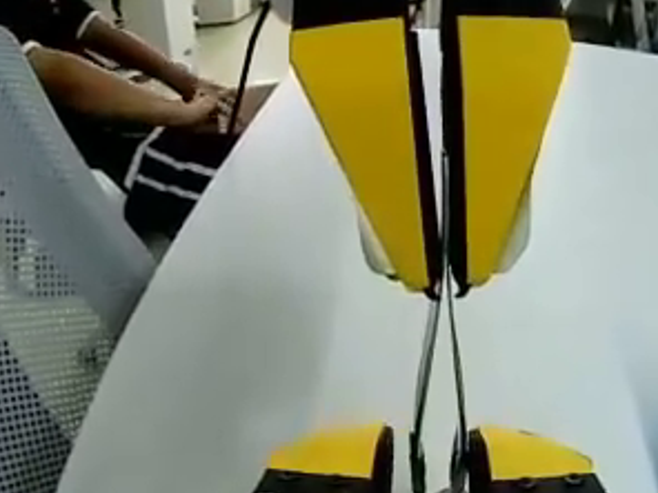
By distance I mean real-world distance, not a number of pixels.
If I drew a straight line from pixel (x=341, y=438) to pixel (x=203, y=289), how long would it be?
146 millimeters

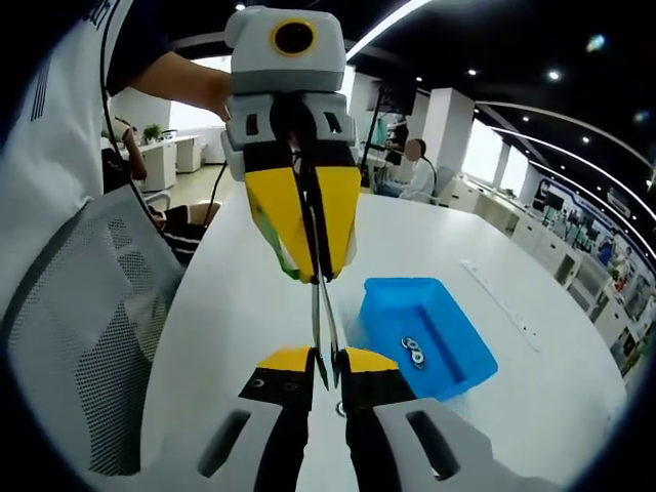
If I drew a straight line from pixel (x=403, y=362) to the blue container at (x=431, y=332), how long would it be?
73 millimeters

